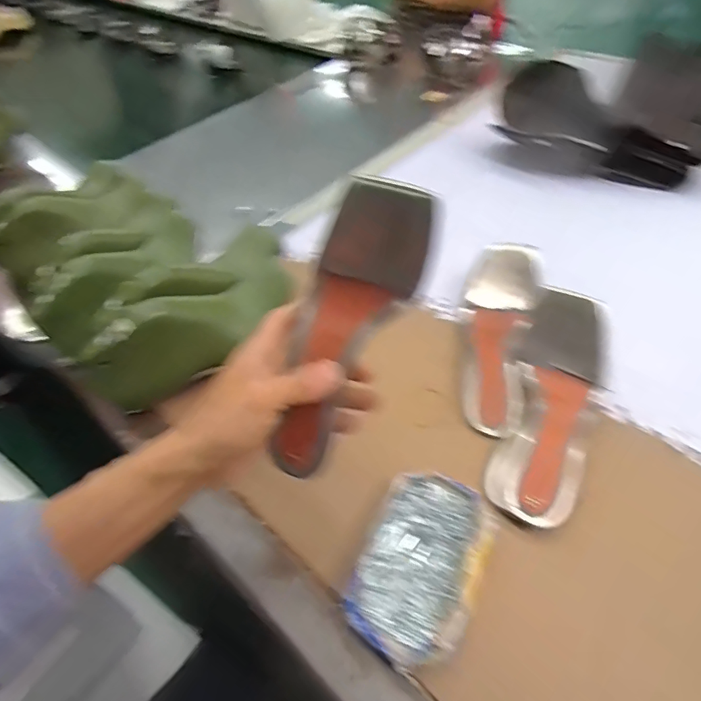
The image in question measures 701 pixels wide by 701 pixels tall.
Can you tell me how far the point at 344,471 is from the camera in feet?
1.40

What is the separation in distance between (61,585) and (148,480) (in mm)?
69

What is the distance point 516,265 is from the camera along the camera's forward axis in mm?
531

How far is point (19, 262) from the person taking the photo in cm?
62.5

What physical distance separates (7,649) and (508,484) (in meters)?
0.35

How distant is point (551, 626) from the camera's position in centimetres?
35.5

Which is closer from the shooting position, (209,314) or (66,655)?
(209,314)

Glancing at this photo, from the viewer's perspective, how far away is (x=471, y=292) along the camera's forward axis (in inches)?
21.33

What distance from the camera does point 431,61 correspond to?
3.197 feet

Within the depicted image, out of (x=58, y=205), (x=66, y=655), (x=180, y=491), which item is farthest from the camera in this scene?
(x=66, y=655)

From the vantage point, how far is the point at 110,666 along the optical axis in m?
0.86

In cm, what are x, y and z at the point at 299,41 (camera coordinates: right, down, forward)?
(-14.6, -88.3, 133.5)

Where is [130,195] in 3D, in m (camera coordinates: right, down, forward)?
(-0.297, -0.209, 0.641)

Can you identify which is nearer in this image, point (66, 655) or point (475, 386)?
point (475, 386)

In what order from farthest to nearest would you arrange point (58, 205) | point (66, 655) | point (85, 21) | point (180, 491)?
point (85, 21) → point (66, 655) → point (58, 205) → point (180, 491)

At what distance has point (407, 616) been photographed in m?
0.35

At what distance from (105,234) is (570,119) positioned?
644 millimetres

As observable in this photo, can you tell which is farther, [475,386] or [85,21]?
[85,21]

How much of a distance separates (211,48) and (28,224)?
2.925 feet

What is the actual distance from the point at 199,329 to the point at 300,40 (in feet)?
3.97

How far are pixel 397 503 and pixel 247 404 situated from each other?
0.548 feet

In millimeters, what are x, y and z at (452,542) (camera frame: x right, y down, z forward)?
(77, 146, 383)

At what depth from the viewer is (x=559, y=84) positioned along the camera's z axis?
26.04 inches
